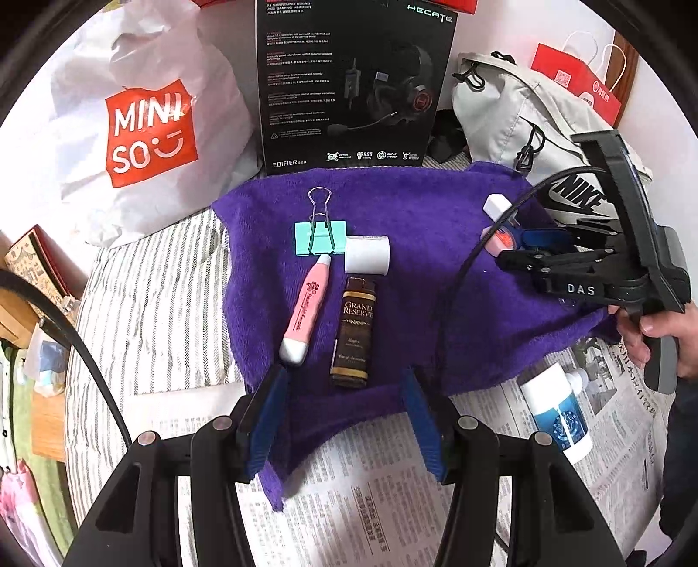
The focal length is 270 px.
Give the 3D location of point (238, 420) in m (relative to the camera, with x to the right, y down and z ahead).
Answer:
(-0.035, 0.038, 0.077)

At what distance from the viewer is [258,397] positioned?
8.9 cm

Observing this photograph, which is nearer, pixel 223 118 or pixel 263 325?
pixel 263 325

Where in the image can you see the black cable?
(458, 279)

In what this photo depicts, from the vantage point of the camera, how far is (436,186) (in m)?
0.259

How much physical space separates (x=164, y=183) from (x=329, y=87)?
189 mm

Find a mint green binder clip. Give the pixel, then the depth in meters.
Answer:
(321,238), 0.211 meters

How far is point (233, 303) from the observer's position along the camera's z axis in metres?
0.150

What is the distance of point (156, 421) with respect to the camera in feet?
0.443

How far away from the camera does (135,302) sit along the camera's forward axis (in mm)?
188

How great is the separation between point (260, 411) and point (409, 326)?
0.426ft

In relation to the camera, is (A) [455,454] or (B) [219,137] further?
(B) [219,137]

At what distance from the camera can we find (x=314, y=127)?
250 millimetres

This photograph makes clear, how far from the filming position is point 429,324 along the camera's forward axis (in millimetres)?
187

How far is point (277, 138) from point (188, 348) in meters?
0.233

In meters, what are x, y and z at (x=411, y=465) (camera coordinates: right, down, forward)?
(0.040, 0.099, 0.138)

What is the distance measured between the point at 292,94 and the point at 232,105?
0.066 m

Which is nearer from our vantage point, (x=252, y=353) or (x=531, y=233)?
(x=252, y=353)

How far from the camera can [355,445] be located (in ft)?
0.475
